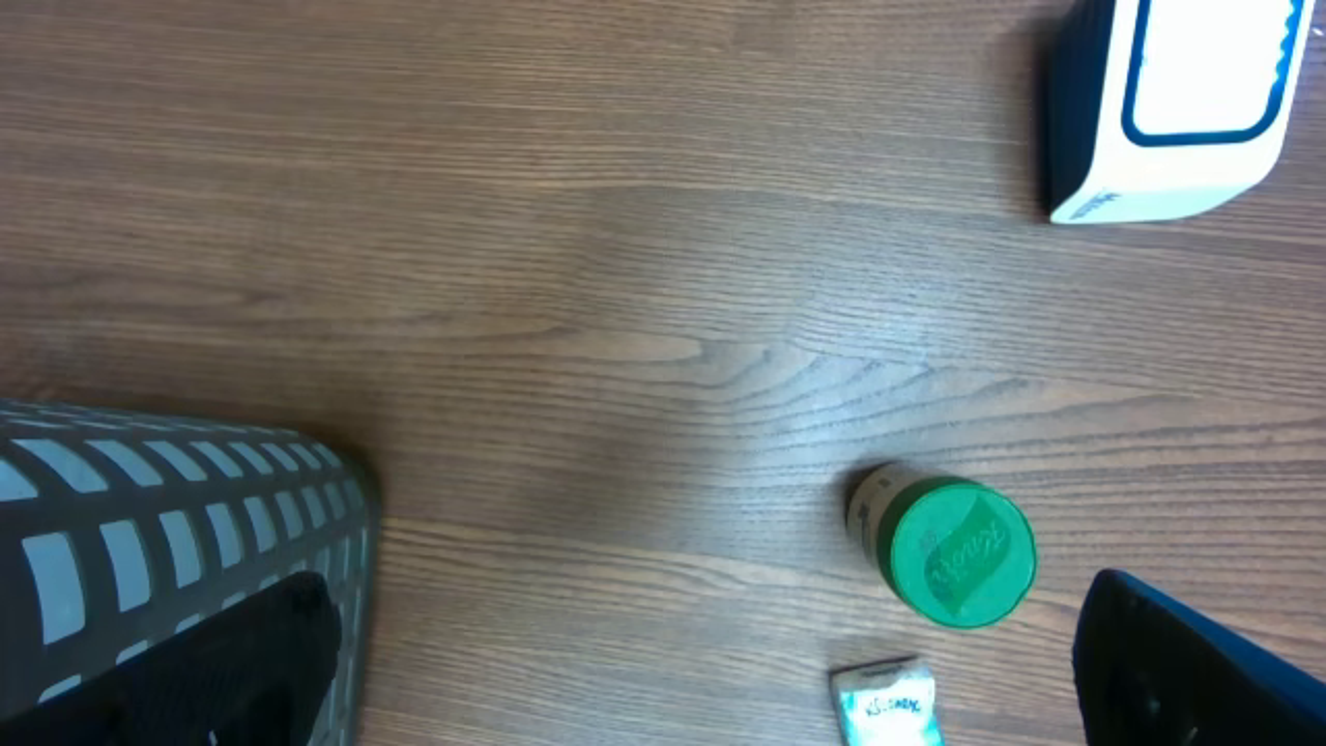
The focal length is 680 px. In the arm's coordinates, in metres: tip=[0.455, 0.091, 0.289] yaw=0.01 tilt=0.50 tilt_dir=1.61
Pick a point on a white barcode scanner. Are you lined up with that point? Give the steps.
White barcode scanner: pixel (1171, 69)
Where the gripper would land: (670, 456)
Gap right in the picture ≈ 0.231 m
Gap up in the picture ≈ 0.187 m
Picture right, in the arm's axes = (cos(yaw), sin(yaw)) = (cos(0.01), sin(0.01)) = (1.000, 0.010)
Picture up, in the arm's axes = (-sin(yaw), cos(yaw)) = (-0.010, 1.000)
Move = gap right · picture right + gap up · picture up = 0.231 · (1.000, 0.010) + 0.187 · (-0.010, 1.000) = (0.229, 0.189) m
Goal = tip + move = (0.455, 0.091) + (0.229, 0.189) = (0.684, 0.280) m
Distance to move = √(0.229² + 0.189²) = 0.297 m
Lined up (within 0.02 m)? 0.297 ≥ 0.02, so no
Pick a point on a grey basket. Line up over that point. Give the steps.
Grey basket: pixel (168, 510)
Where the gripper would land: (670, 456)
Gap right in the picture ≈ -0.149 m
Gap up in the picture ≈ -0.005 m
Picture right, in the arm's axes = (cos(yaw), sin(yaw)) = (cos(0.01), sin(0.01)) = (1.000, 0.010)
Picture up, in the arm's axes = (-sin(yaw), cos(yaw)) = (-0.010, 1.000)
Move = gap right · picture right + gap up · picture up = -0.149 · (1.000, 0.010) + (-0.005) · (-0.010, 1.000) = (-0.149, -0.006) m
Goal = tip + move = (0.455, 0.091) + (-0.149, -0.006) = (0.306, 0.085) m
Distance to move = √((-0.149)² + (-0.006)²) = 0.149 m
Lined up before the move (within 0.02 m)? 0.149 ≥ 0.02, so no
